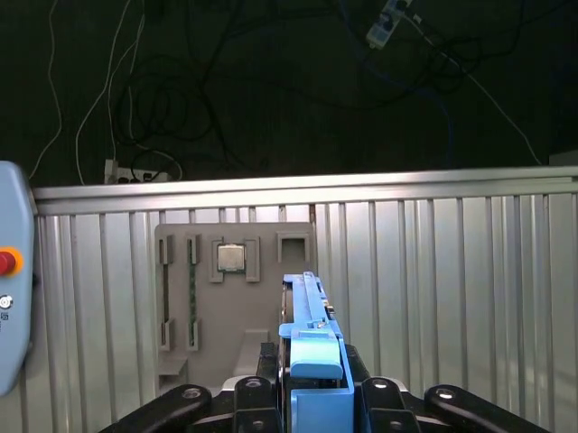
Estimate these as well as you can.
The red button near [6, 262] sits 418 mm from the camera.
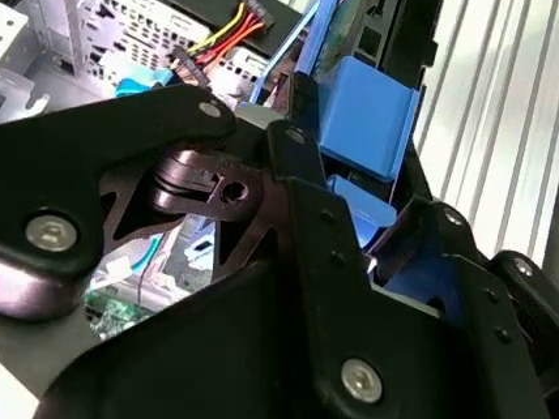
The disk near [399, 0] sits 165 mm from the camera.
